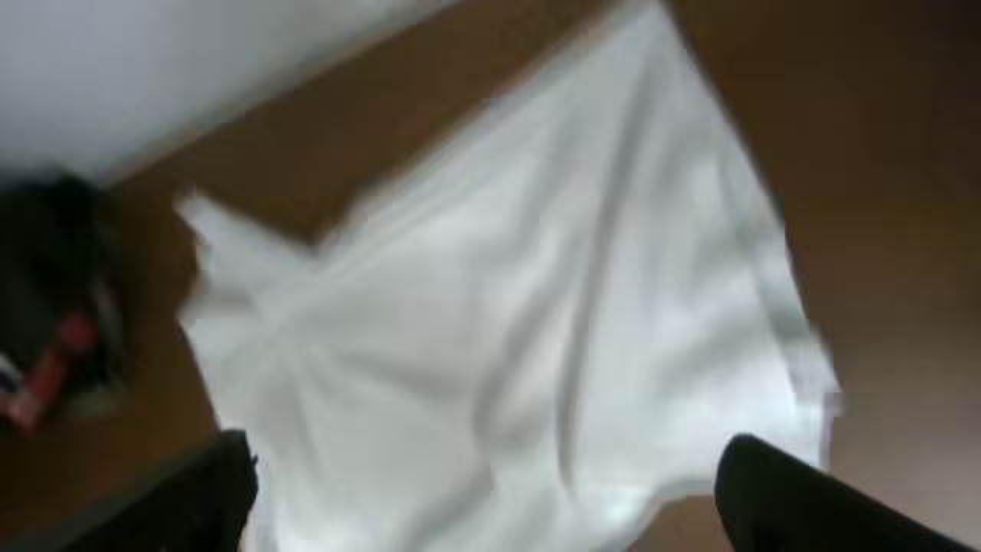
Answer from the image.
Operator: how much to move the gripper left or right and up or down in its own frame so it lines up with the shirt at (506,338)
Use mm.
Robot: right by 17 and down by 174
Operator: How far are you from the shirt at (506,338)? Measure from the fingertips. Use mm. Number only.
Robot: 368
